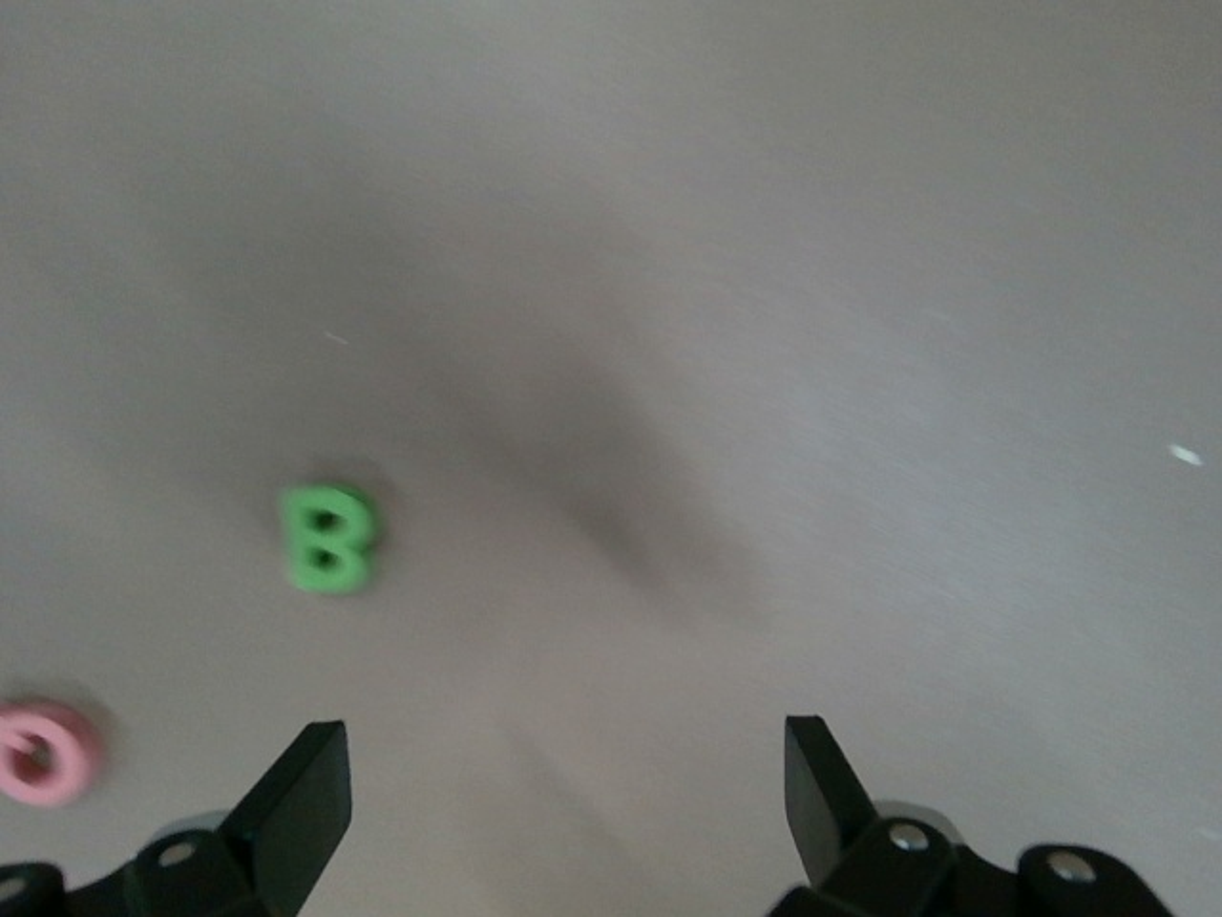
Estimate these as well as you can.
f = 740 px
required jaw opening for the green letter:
1.0 inches
